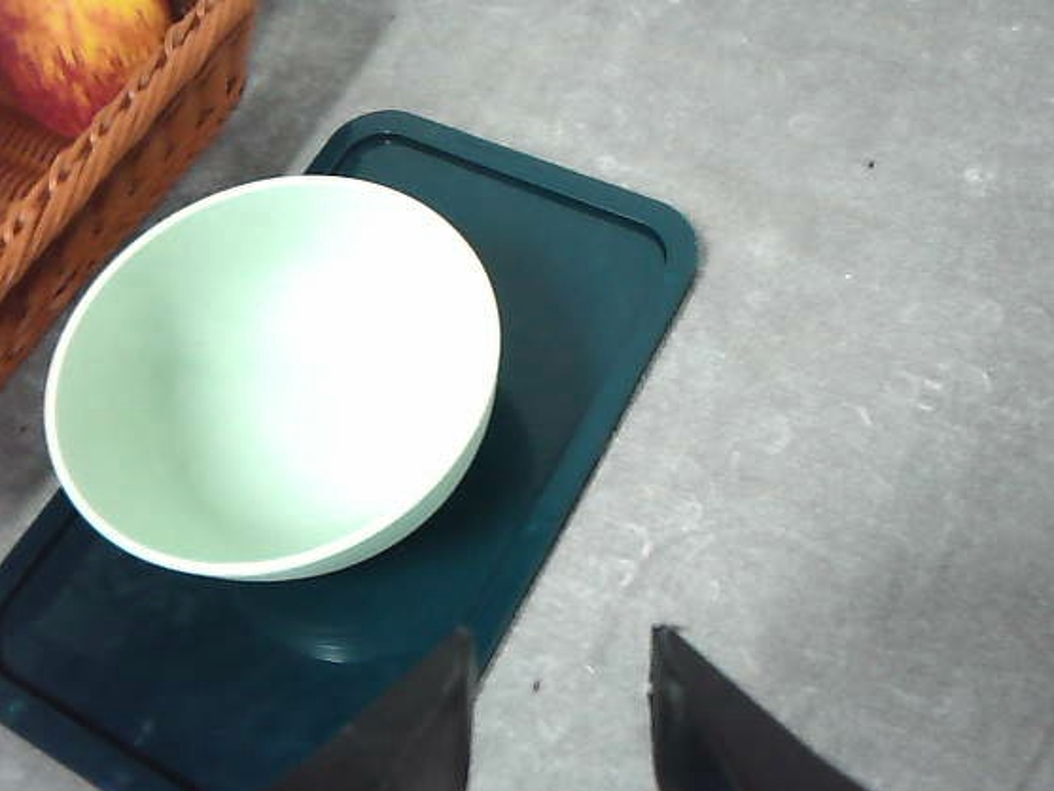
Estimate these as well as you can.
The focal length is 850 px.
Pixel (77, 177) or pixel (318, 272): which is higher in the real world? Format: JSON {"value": "pixel (77, 177)"}
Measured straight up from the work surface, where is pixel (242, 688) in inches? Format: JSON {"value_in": 0.0}
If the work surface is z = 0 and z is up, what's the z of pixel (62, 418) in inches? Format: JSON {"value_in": 2.2}
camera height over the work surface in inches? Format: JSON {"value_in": 10.8}
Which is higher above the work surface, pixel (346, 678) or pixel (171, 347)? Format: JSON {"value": "pixel (171, 347)"}
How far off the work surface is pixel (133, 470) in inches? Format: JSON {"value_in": 1.4}
